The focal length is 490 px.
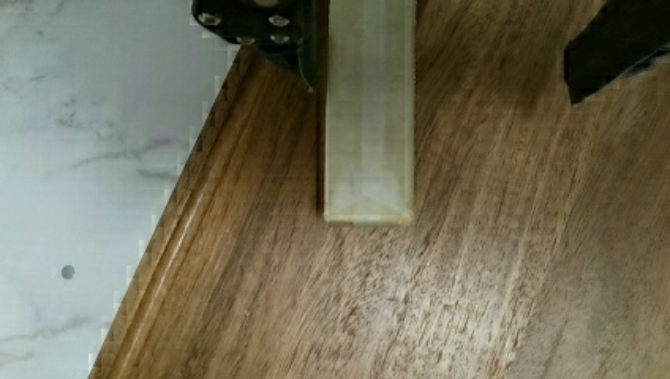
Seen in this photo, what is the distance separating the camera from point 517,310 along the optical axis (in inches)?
7.82

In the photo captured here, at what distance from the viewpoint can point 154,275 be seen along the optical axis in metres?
0.206

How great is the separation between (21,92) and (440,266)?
0.207m

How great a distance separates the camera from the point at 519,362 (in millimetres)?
197

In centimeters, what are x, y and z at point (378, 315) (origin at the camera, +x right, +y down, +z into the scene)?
(1.5, 5.4, 20.0)

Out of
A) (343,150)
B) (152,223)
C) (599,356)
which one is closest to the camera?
(343,150)

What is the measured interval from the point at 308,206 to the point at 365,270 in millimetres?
36

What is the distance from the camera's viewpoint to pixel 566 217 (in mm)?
202

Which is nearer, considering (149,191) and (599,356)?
(599,356)

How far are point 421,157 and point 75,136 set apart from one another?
15.8 centimetres

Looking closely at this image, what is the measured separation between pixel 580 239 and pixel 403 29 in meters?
0.113

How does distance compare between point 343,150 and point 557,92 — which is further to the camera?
point 557,92

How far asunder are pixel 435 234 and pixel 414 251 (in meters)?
0.011

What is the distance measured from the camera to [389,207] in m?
0.166

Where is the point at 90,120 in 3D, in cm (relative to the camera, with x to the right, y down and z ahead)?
(-11.6, -3.0, 22.6)

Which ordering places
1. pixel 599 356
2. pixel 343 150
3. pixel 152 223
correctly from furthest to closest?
pixel 152 223 > pixel 599 356 > pixel 343 150

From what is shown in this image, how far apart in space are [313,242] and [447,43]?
0.338ft

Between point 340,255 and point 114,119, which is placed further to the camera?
point 114,119

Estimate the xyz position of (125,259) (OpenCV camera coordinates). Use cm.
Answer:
(-9.7, 3.4, 21.9)

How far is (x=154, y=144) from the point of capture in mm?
224

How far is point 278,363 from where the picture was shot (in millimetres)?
199

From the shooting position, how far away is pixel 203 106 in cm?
22.5

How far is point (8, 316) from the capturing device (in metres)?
0.218
